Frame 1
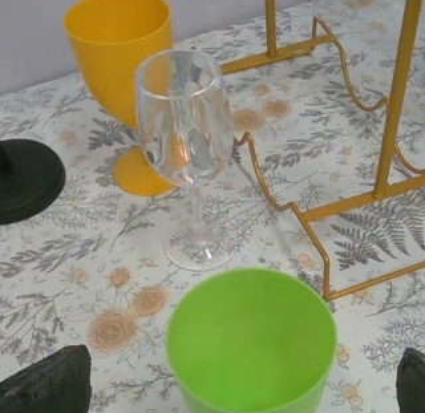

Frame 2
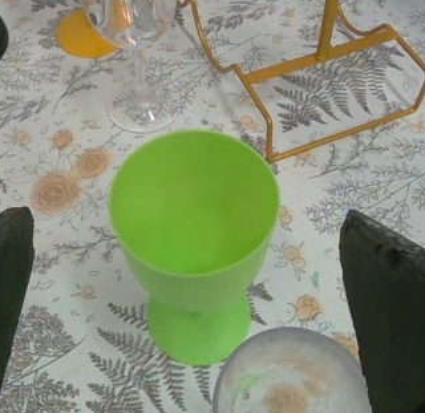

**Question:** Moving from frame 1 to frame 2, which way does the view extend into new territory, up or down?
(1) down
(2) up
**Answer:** (1) down

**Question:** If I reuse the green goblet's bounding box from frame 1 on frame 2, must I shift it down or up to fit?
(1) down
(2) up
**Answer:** (2) up

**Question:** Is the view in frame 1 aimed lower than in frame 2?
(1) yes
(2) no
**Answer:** (2) no

